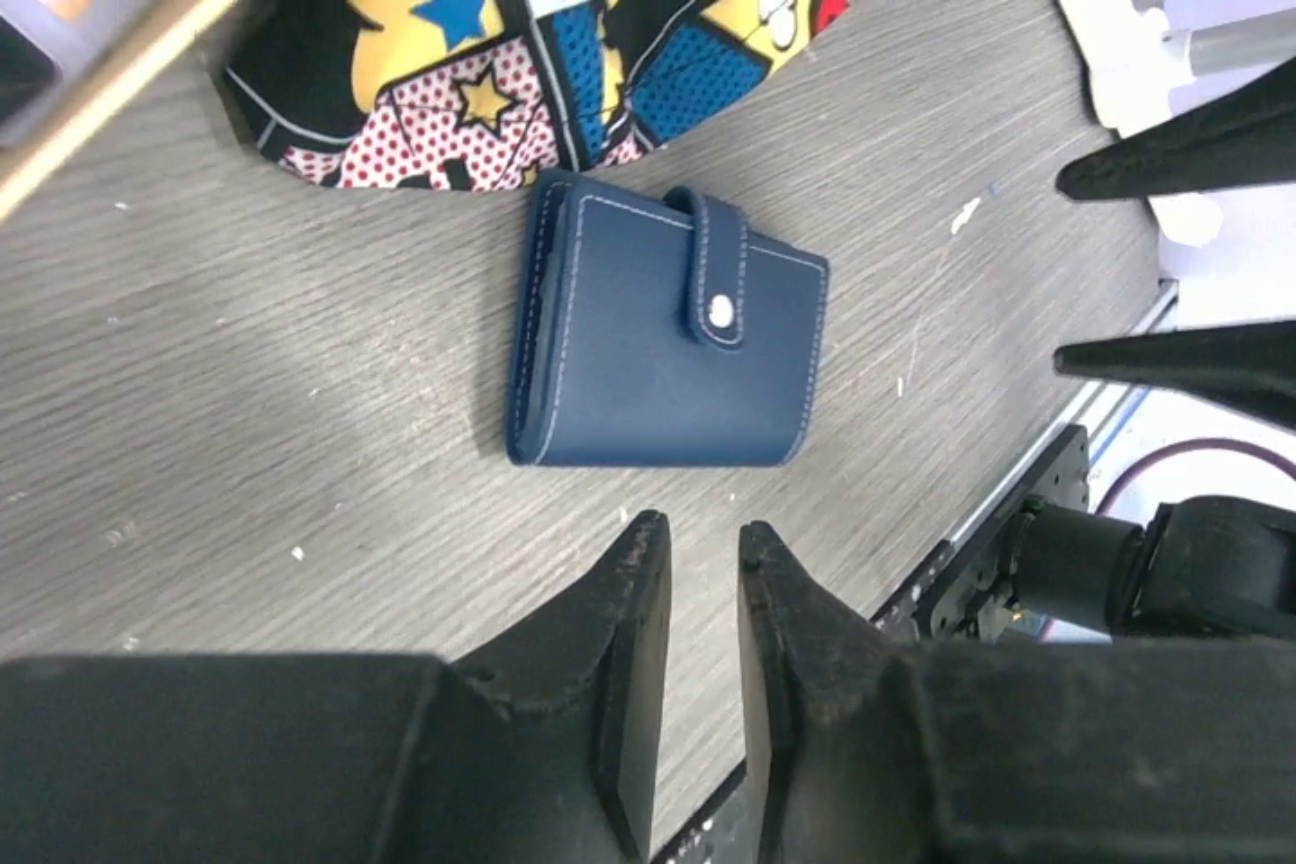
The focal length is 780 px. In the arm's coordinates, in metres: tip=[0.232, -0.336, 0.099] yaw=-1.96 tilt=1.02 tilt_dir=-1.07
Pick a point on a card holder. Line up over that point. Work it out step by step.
Card holder: at (672, 301)
Where the gripper would land: (482, 472)
Error right in the image ≈ 0.048 m
Error up in the image ≈ 0.044 m
Image right, in the arm's axes = (cos(yaw), sin(yaw)) = (cos(-1.96), sin(-1.96)) = (-0.379, -0.925)
Image up, in the arm's axes = (-sin(yaw), cos(yaw)) = (0.925, -0.379)
Move = error right · image right + error up · image up = 0.048 · (-0.379, -0.925) + 0.044 · (0.925, -0.379) = (0.023, -0.061) m
New position = tip + move = (0.232, -0.336) + (0.023, -0.061) = (0.255, -0.397) m
Length of the move = √(0.023² + (-0.061)²) = 0.065 m
Lined up already (within 0.02 m)? 0.065 ≥ 0.02, so no
